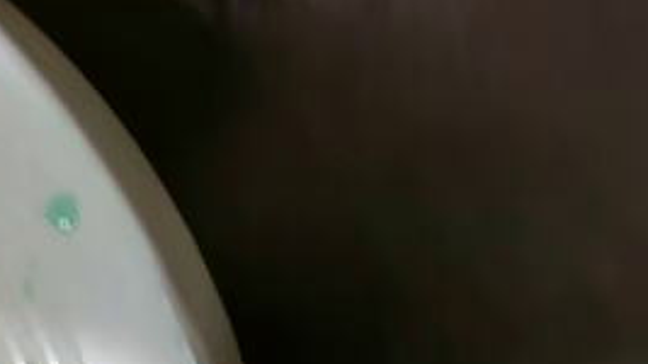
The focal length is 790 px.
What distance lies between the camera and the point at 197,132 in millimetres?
103

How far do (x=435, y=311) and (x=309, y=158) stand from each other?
24 millimetres

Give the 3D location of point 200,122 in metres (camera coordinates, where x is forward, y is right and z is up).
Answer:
(0.102, -0.016, 0.008)

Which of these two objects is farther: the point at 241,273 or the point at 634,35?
the point at 241,273

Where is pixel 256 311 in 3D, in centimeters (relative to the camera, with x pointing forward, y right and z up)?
(10.6, -0.9, -1.8)

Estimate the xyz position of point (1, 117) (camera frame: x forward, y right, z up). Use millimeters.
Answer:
(99, -42, 9)

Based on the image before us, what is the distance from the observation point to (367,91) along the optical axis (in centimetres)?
9.4

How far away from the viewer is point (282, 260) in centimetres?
10.3

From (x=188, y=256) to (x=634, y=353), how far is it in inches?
2.08

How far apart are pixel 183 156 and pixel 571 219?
4.8cm

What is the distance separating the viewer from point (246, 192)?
0.102 metres

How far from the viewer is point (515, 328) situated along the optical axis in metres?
0.095

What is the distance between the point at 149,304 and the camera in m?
0.099

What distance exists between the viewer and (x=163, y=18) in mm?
100

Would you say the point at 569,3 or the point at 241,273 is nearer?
the point at 569,3

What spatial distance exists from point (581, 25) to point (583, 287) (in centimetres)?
2.8

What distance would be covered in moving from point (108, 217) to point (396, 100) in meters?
0.038

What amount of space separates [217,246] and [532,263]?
40mm

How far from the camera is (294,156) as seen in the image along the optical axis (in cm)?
9.9

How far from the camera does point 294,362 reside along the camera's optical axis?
106 millimetres
